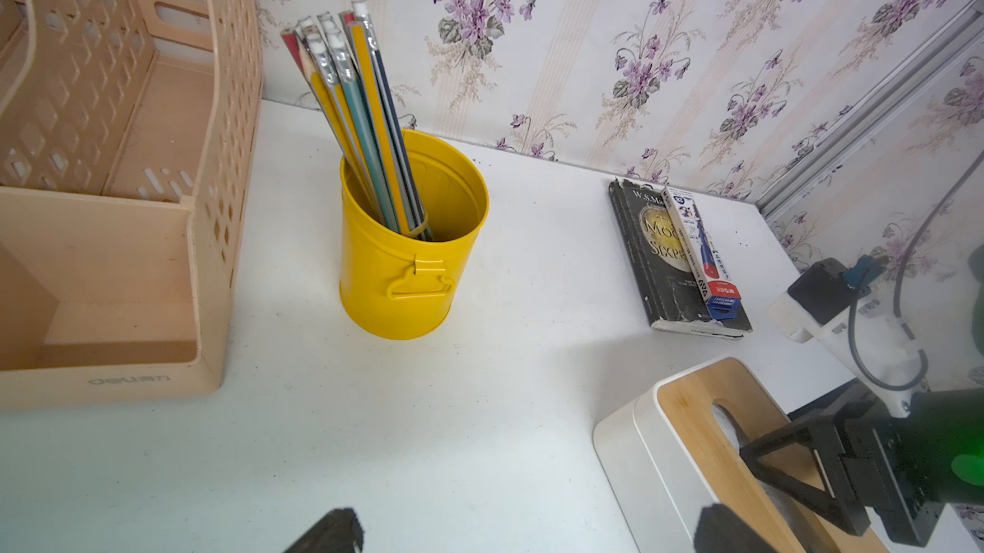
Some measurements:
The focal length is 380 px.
Is the gripper lined up with the yellow cup seen at column 401, row 274 to within 0.03 m?
Answer: nope
Should you shift left or right to be lined up with the worn black book seen at column 674, row 304?
Answer: right
Determine the axial distance between the fingertips and the yellow cup seen at column 401, row 274.
Answer: roughly 0.158 m
how far ahead along the gripper direction is the worn black book seen at column 674, row 304
Answer: roughly 0.333 m
